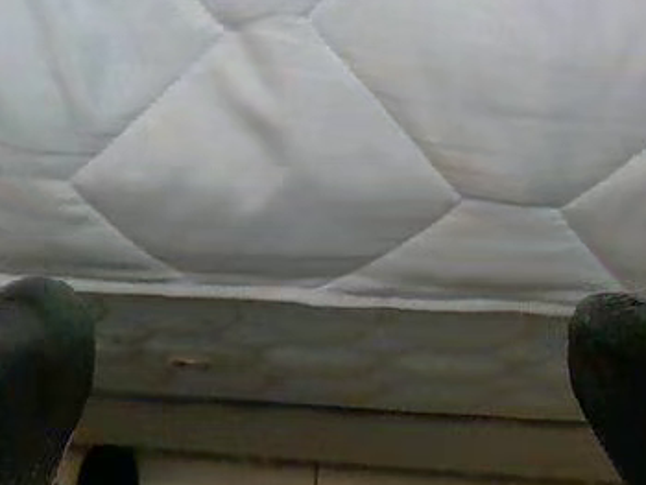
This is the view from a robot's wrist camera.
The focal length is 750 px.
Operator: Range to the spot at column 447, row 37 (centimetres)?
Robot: 27.1 cm.
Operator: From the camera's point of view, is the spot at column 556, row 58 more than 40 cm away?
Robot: No.
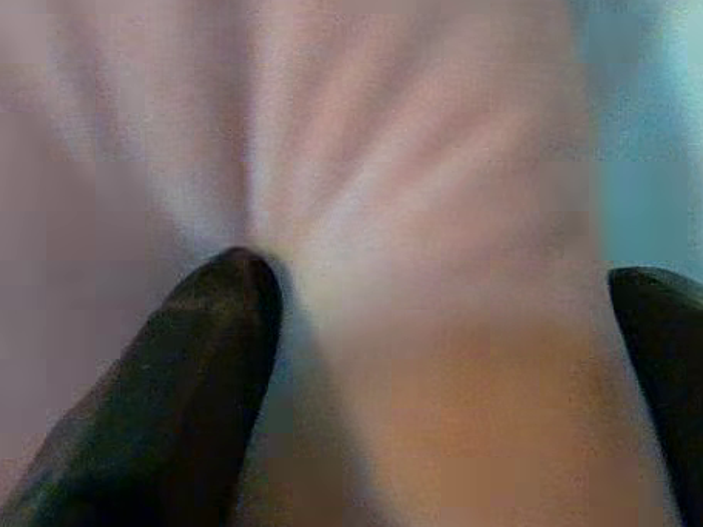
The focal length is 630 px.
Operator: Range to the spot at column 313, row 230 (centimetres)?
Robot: 9.3 cm.
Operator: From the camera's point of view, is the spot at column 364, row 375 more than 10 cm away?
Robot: No.
